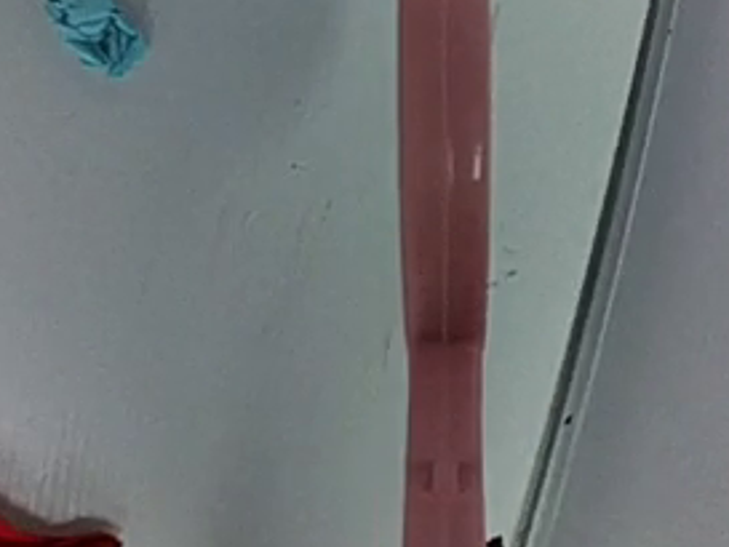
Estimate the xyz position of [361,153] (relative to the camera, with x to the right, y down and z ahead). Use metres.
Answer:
(-0.001, -0.046, 0.348)

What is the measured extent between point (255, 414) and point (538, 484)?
0.505 feet

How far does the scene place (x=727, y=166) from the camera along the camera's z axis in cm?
38.9

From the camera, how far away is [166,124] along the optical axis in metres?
0.312

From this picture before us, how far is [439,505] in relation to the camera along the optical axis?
91 millimetres

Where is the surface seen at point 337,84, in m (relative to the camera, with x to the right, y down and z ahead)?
(-0.010, -0.071, 0.339)

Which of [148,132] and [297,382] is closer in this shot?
[148,132]

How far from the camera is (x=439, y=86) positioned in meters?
0.099

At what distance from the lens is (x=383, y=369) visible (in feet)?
1.206

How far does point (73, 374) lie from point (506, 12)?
224mm

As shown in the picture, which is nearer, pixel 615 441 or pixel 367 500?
pixel 367 500

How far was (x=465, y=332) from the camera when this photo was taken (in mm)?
105

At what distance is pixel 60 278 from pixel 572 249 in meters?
0.221

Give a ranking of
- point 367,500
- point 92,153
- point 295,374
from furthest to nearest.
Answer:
1. point 367,500
2. point 295,374
3. point 92,153

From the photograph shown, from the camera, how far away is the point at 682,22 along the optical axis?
41.7 cm

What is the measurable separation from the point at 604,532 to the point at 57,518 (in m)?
0.247

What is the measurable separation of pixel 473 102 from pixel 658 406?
0.337 meters

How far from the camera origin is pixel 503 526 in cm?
41.2

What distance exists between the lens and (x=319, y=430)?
0.359m

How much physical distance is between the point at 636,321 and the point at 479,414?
34.1cm

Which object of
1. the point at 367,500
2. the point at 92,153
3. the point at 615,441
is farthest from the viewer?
the point at 615,441

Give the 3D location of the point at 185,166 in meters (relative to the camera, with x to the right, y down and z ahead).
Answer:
(-0.063, -0.037, 0.317)
